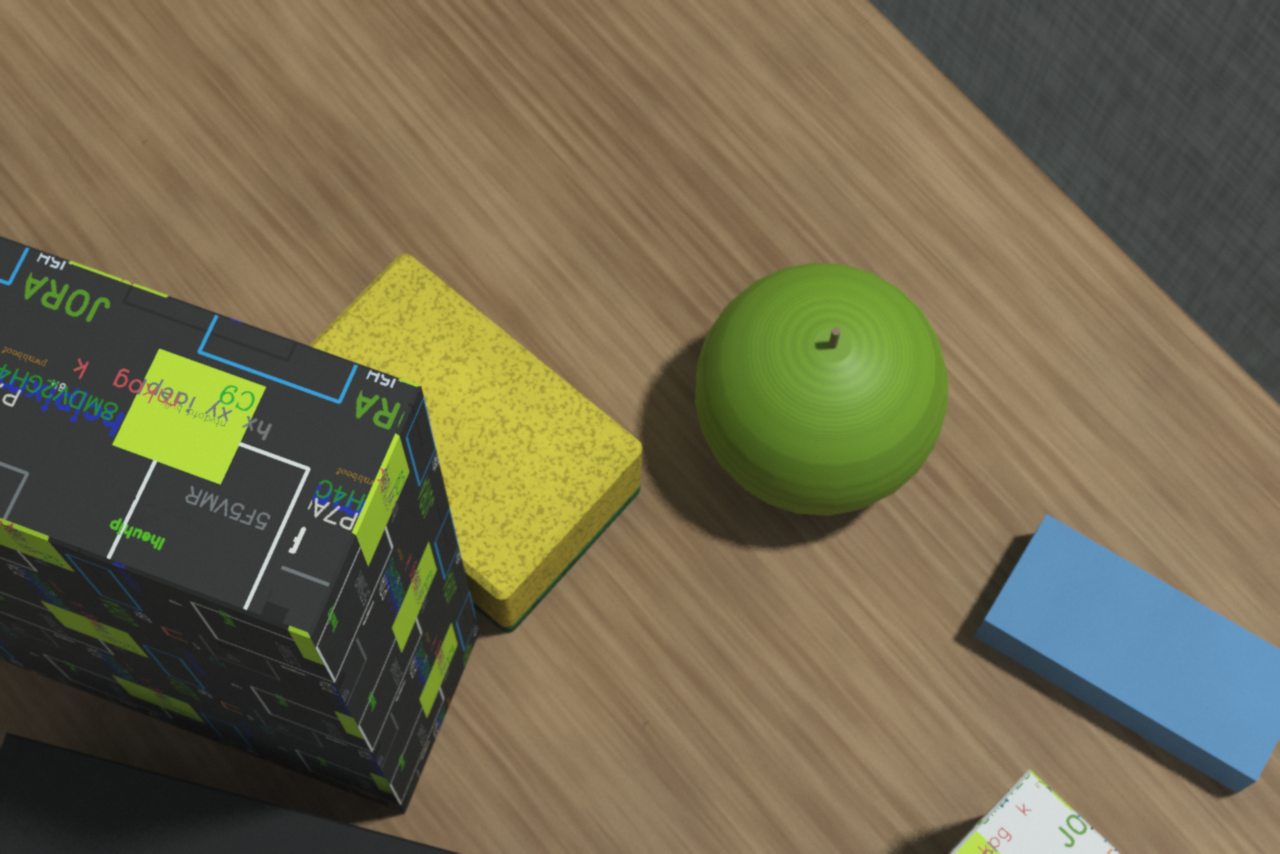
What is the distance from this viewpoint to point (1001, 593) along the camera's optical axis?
0.621 m

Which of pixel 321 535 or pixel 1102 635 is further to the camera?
pixel 1102 635

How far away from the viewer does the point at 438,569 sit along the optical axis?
53.2 centimetres

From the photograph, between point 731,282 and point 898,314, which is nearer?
point 898,314

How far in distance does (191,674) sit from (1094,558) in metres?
0.269

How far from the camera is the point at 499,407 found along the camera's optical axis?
24.27 inches

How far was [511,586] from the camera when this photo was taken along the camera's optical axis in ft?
1.963

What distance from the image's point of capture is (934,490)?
2.141 feet

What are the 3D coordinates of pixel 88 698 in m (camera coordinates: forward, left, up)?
(0.626, 0.165, -0.081)

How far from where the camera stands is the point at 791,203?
27.01 inches

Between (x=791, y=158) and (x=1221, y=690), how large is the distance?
0.220 metres

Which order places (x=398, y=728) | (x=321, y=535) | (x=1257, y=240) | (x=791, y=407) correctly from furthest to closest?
(x=1257, y=240), (x=791, y=407), (x=398, y=728), (x=321, y=535)

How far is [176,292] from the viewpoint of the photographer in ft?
2.205

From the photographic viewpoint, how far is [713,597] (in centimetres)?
64.0

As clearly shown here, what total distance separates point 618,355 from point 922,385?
110 mm

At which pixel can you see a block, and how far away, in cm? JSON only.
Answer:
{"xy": [1140, 653], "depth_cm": 61.5}

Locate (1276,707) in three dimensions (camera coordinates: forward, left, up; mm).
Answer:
(610, -186, -82)

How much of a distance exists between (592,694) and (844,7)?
252mm
